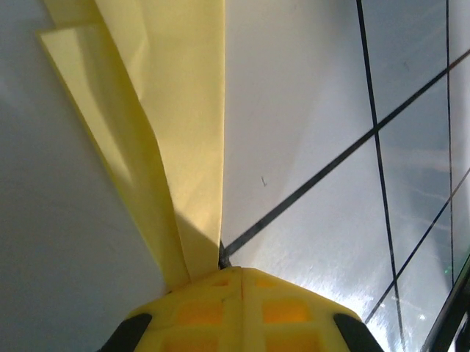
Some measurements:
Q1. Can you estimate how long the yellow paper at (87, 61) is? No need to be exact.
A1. Approx. 5 centimeters.

